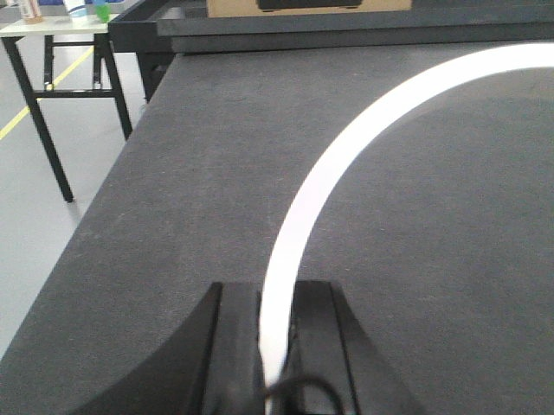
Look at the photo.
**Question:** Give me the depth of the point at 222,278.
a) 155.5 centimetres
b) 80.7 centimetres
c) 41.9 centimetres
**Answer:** c) 41.9 centimetres

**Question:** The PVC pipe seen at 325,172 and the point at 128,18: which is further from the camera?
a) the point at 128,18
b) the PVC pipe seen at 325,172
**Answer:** a) the point at 128,18

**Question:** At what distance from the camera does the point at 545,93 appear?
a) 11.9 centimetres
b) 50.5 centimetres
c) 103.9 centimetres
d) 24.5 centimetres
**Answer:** a) 11.9 centimetres

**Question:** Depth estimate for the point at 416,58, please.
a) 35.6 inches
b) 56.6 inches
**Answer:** a) 35.6 inches

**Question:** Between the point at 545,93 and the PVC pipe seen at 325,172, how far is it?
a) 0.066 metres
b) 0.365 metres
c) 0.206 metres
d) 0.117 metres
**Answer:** a) 0.066 metres

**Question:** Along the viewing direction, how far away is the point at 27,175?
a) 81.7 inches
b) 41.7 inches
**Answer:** a) 81.7 inches

